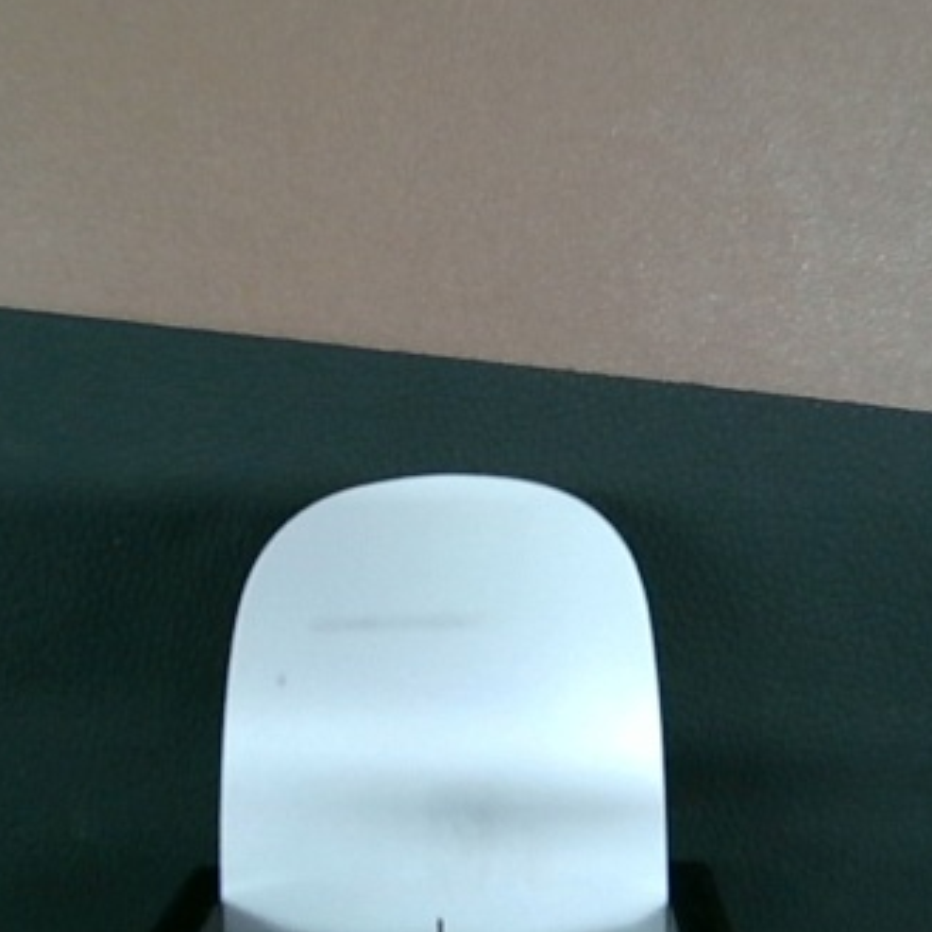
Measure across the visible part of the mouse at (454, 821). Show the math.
True span ≈ 5.7 cm
Edges: (222, 821), (667, 821)
Apparent span = 667 − 222 = 445 px
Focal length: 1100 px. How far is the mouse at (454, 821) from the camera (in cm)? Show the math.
Distance = focal length × true span / apparent span = 1100 × 5.7 / 445 = 14.1 cm
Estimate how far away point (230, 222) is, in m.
0.168
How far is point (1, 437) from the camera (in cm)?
17.0
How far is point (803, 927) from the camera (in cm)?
17.7
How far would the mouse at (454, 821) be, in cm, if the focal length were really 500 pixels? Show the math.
Distance = focal length × true span / apparent span = 500 × 5.7 / 445 = 6.4 cm
